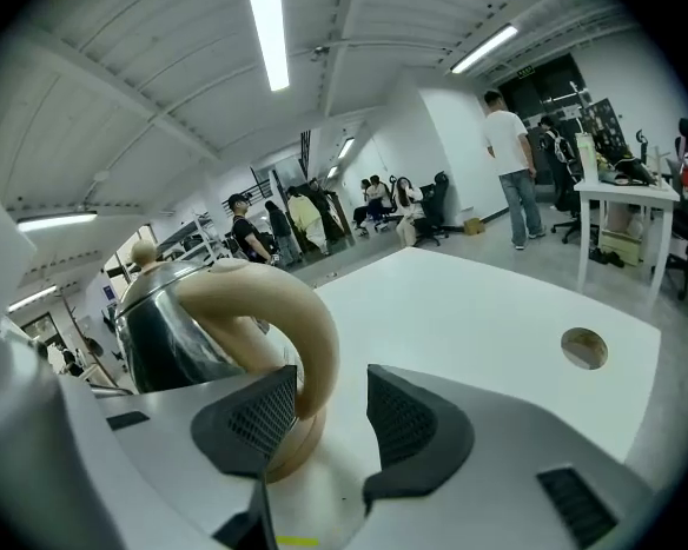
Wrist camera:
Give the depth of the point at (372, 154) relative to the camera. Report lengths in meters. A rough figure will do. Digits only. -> 3.93
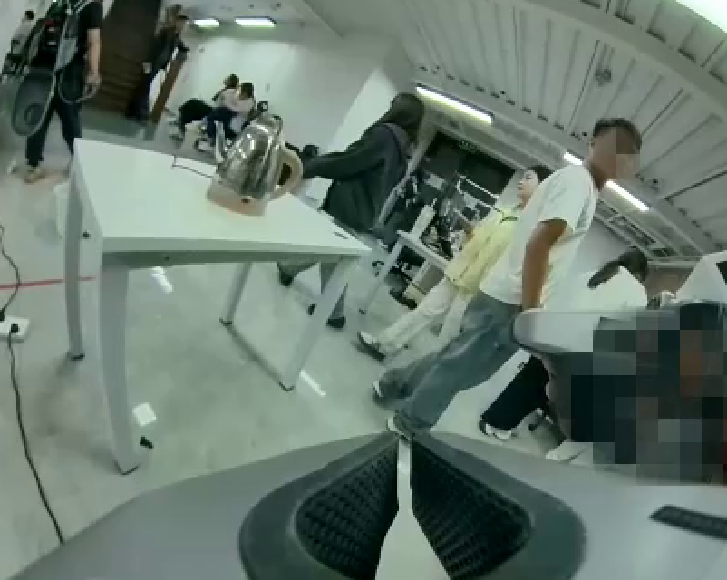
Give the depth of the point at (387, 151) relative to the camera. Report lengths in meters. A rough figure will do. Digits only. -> 1.46
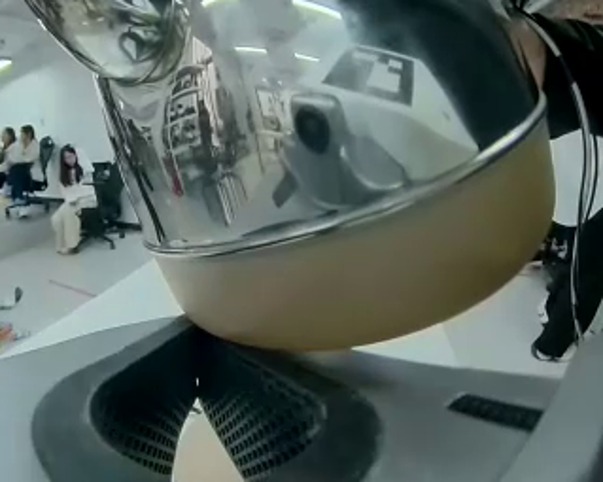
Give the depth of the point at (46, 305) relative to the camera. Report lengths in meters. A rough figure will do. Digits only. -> 1.46
